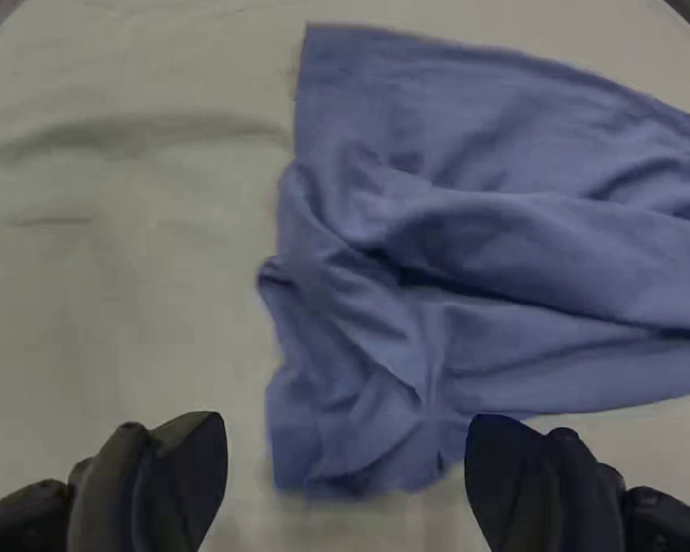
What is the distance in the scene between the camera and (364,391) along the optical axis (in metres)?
0.14

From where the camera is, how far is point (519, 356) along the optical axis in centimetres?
14.3

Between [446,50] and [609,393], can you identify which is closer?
[609,393]

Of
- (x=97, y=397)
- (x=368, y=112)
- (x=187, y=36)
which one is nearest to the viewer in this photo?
(x=97, y=397)

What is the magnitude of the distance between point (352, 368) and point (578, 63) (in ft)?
1.18

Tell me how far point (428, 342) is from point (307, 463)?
75 mm

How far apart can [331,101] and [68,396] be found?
23.4cm

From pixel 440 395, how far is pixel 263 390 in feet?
0.26

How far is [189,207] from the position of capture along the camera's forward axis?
0.571ft

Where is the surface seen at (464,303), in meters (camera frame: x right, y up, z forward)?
(0.055, -0.013, 0.151)

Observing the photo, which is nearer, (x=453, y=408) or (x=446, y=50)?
(x=453, y=408)

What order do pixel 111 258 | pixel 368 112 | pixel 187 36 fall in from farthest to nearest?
1. pixel 187 36
2. pixel 368 112
3. pixel 111 258

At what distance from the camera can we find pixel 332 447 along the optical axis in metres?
0.13

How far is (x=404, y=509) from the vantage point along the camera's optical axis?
0.416 ft

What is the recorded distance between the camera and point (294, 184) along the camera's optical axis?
0.17 metres

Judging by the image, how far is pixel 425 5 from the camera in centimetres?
26.1

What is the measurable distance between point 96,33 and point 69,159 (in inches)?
8.94

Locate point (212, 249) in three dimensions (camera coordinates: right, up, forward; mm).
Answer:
(-68, 13, 166)

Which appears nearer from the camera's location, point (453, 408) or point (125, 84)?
point (453, 408)

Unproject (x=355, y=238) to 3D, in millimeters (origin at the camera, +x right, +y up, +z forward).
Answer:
(5, 17, 152)

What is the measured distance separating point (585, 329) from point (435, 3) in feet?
1.08

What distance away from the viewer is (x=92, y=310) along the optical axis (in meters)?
0.15

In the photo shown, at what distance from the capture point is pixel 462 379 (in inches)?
5.70
